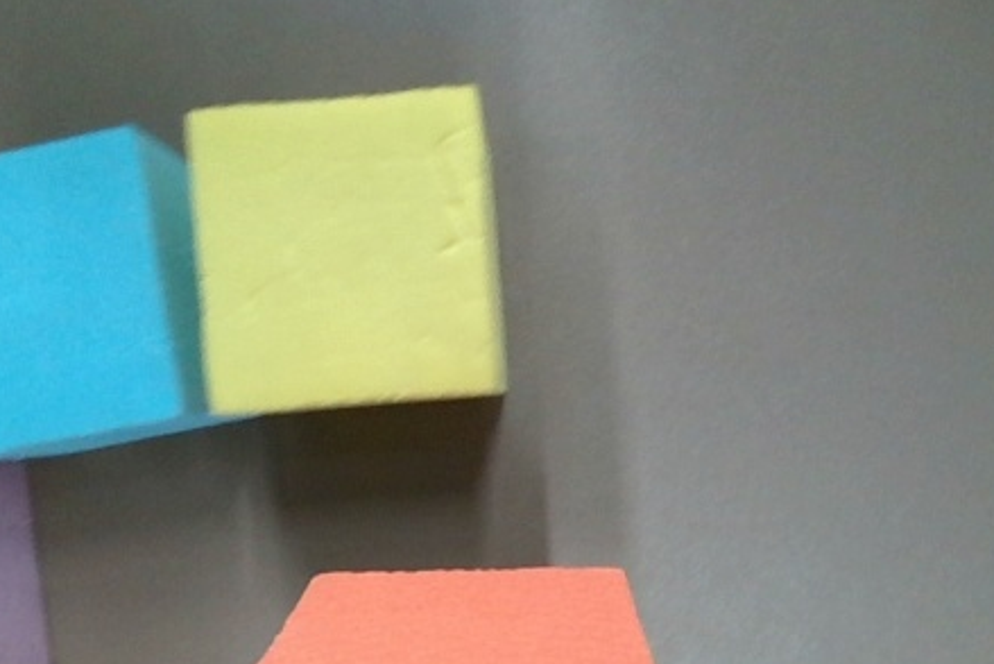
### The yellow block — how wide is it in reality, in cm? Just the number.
5.9

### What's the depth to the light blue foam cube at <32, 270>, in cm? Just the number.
17.4

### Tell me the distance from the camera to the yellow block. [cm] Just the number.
17.4

